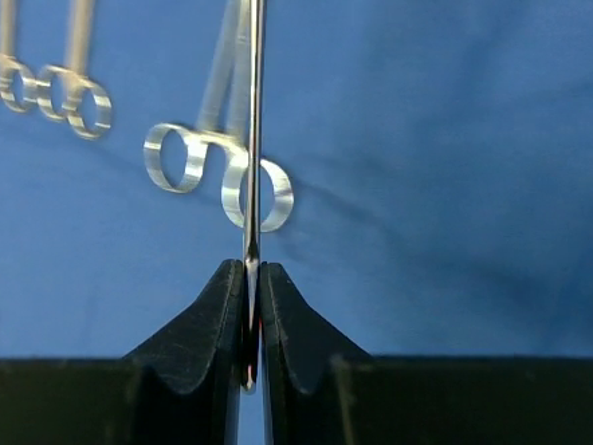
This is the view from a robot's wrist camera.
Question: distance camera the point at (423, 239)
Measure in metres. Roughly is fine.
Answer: roughly 0.18 m

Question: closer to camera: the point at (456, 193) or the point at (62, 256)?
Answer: the point at (456, 193)

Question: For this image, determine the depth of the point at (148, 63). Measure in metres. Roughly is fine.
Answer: roughly 0.22 m

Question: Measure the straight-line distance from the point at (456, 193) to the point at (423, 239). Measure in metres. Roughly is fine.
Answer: roughly 0.02 m

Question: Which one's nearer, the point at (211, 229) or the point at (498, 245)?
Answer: the point at (498, 245)

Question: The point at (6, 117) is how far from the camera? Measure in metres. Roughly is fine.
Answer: roughly 0.28 m

